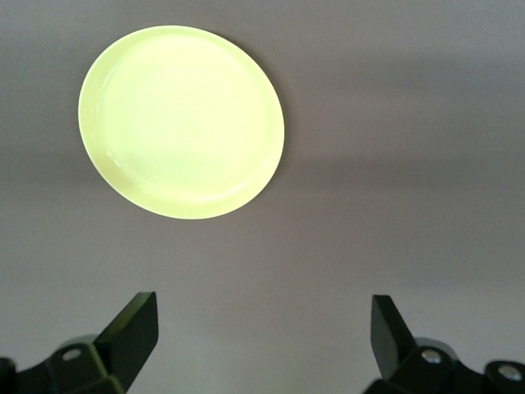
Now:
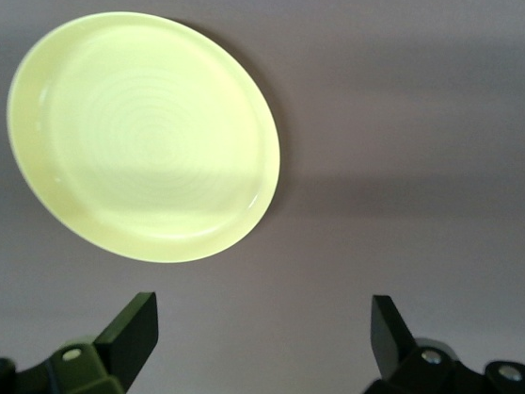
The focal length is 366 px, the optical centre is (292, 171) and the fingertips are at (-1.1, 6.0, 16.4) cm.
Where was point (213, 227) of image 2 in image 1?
[225, 192]
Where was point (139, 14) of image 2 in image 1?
[183, 27]
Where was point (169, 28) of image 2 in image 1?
[205, 37]
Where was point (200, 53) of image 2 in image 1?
[227, 56]
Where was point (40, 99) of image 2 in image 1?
[101, 89]
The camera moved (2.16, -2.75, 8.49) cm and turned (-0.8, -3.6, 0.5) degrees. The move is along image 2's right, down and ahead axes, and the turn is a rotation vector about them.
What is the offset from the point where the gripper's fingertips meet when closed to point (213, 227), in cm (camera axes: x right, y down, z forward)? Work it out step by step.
In image 1: (225, 192)
Lens distortion: small
Without the rotation = (225, 192) rotated by (0.8, 3.6, -0.5) degrees = (249, 187)
Parallax in y = 187 − 227 = -40 px
Pixels from centre = 187 − 171 = 16 px
Depth = (focal length × move down − pixels from centre × move ahead) / parallax = (366 × (-2.75) − 16 × 8.49) / (-40) = (-1006.5 − 135.84) / (-40) = -1142.34 / (-40) = 28.6 cm
Right of the camera = (x − centre x) × depth / focal length = (213 − 292) × 28.6 / 366 = -6.2 cm
Down from the camera = (y − centre y) × depth / focal length = (227 − 171) × 28.6 / 366 = 4.4 cm
Offset = (right, down, depth) − fingertips = (-6.2, 4.4, 28.6) − (-1.1, 6.0, 16.4) = (-5.1, -1.6, 12.2) cm
Would closing now pinch that exact spot? no
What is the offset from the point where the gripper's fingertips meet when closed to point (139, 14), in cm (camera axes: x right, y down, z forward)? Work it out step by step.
In image 1: (183, 27)
Lens distortion: small
Without the rotation = (183, 27) rotated by (0.8, 3.6, -0.5) degrees = (206, 24)
Parallax in x = 206 − 139 = 67 px
Pixels from centre = 206 − 292 = -86 px
Depth = (focal length × move right − pixels from centre × move ahead) / parallax = (366 × 2.16 − (-86) × 8.49) / 67 = (790.56 − (-730.14)) / 67 = 1520.7 / 67 = 22.7 cm
Right of the camera = (x − centre x) × depth / focal length = (139 − 292) × 22.7 / 366 = -9.5 cm
Down from the camera = (y − centre y) × depth / focal length = (14 − 171) × 22.7 / 366 = -9.7 cm
Offset = (right, down, depth) − fingertips = (-9.5, -9.7, 22.7) − (-1.1, 6.0, 16.4) = (-8.4, -15.7, 6.3) cm
Would closing now pinch that exact spot? no
